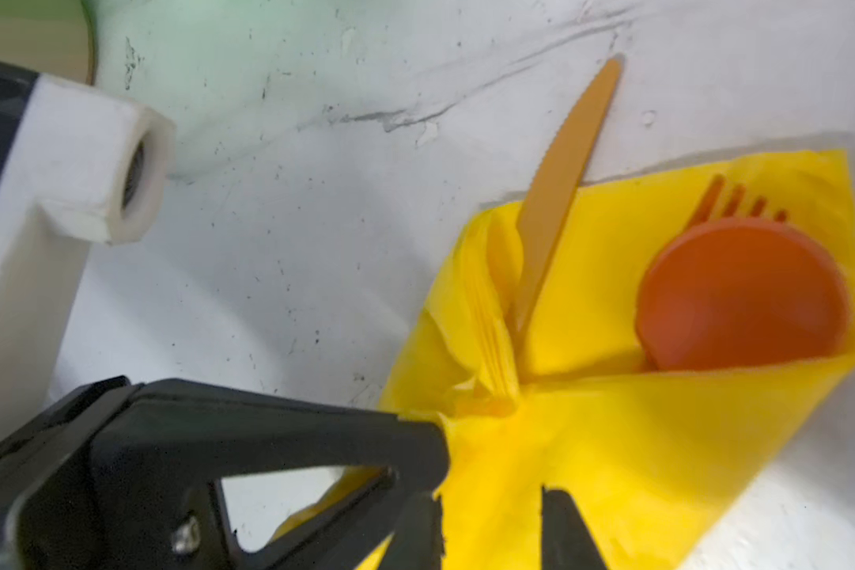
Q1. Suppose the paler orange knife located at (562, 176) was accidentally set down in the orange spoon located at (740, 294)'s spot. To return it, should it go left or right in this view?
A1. left

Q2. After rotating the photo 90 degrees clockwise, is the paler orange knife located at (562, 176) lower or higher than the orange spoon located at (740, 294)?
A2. higher

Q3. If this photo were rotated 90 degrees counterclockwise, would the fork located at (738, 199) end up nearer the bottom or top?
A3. top

